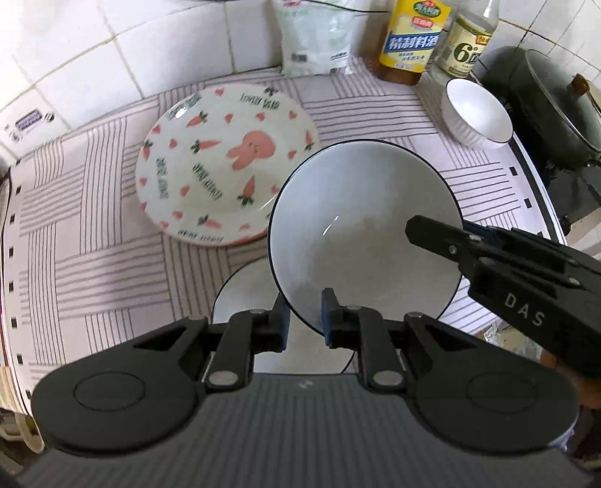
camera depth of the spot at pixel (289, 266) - 16.0 cm
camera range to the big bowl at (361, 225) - 18.3 cm
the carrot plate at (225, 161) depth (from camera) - 28.9 cm
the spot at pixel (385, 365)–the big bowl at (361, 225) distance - 12.8 cm
